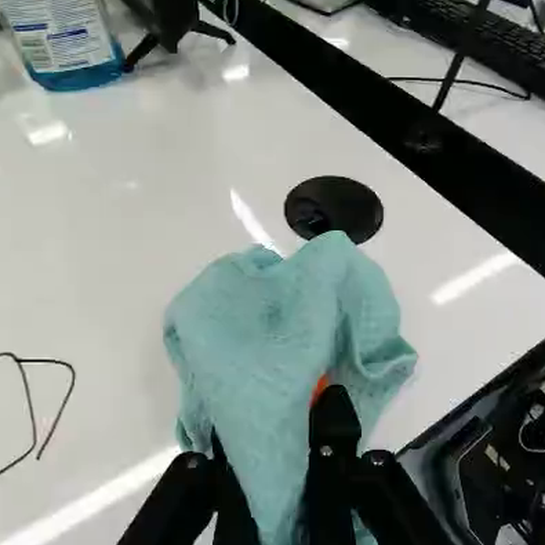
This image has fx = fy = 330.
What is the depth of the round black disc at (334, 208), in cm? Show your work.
Actual span ≈ 8.9 cm
Opposite edges: (284, 203), (383, 214)
Apparent span = sqrt((383 - 284)^2 + (214 - 203)^2) = 100 px
Depth = focal length * actual span / apparent span = 330 * 8.9 / 100 = 29.4 cm
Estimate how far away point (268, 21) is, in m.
0.509
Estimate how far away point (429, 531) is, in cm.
9.8
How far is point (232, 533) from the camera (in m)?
0.098
